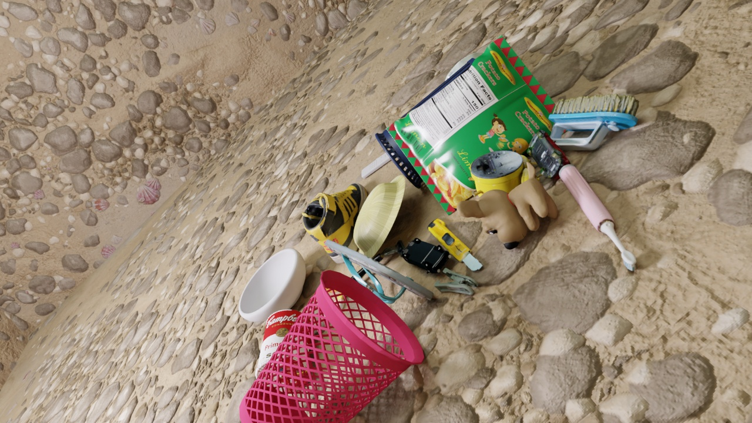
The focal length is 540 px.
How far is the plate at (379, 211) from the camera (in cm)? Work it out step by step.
Opposite edges: (400, 175), (360, 253)
Actual span across the view ≈ 16.8 cm
Span in the image = √((400 - 360)² + (253 - 175)²) = 88 px
Distance = focal length · actual span / span in the image = 540 · 16.8 / 88 = 103.1 cm
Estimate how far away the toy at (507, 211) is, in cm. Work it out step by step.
Opposite edges: (458, 213), (533, 167)
Actual span across the view ≈ 12.7 cm
Span in the image = √((533 - 458)² + (213 - 167)²) = 88 px
Distance = focal length · actual span / span in the image = 540 · 12.7 / 88 = 77.9 cm
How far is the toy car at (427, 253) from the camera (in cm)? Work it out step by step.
Opposite edges: (402, 249), (443, 268)
Actual span across the view ≈ 7.4 cm
Span in the image = √((443 - 402)² + (268 - 249)²) = 45 px
Distance = focal length · actual span / span in the image = 540 · 7.4 / 45 = 88.8 cm
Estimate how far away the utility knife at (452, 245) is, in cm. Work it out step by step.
Opposite edges: (431, 222), (478, 270)
Actual span across the view ≈ 11.0 cm
Span in the image = √((478 - 431)² + (270 - 222)²) = 67 px
Distance = focal length · actual span / span in the image = 540 · 11.0 / 67 = 88.7 cm
